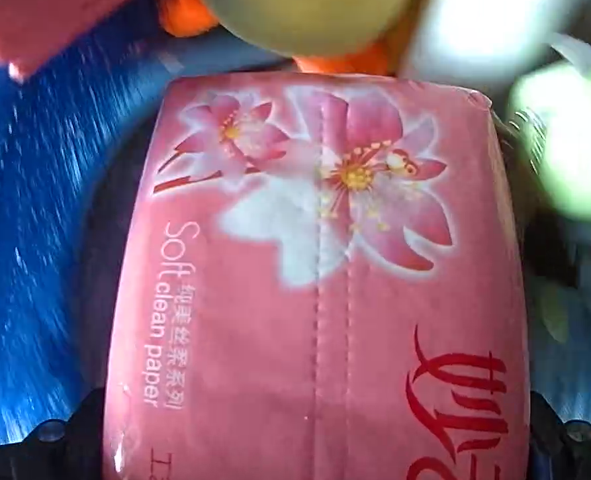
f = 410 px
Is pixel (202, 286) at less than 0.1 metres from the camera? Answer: Yes.
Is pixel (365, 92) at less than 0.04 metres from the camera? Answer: No.
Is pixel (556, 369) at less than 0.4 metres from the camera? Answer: Yes.
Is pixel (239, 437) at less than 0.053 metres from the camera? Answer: No.
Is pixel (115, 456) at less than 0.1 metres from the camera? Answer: Yes.
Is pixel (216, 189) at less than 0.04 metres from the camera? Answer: No.
